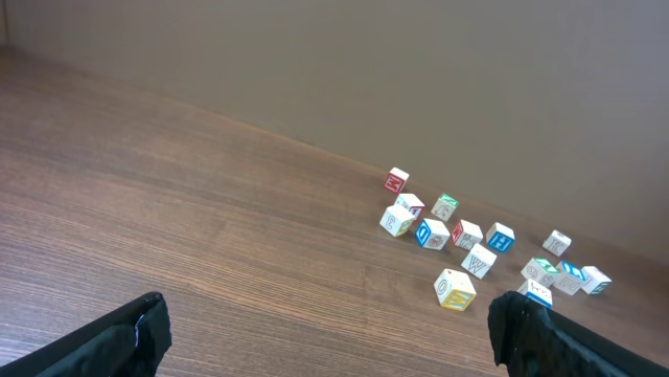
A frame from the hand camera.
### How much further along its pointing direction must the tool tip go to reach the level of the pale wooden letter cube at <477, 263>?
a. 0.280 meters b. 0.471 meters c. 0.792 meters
a.

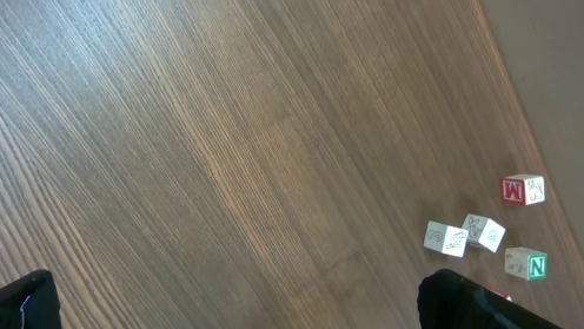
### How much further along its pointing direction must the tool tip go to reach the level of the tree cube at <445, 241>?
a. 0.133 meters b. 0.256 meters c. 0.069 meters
b.

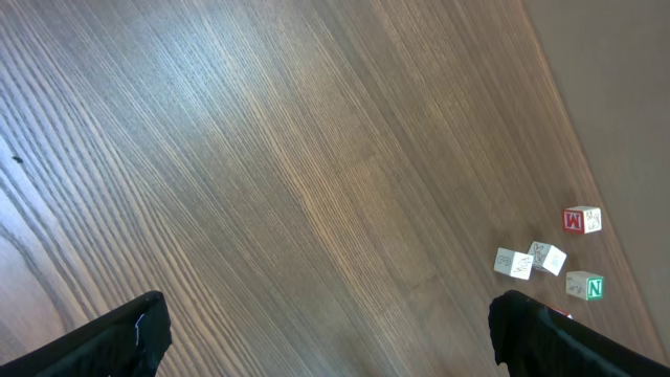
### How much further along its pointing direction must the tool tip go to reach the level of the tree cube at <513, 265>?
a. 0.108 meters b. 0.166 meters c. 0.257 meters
c.

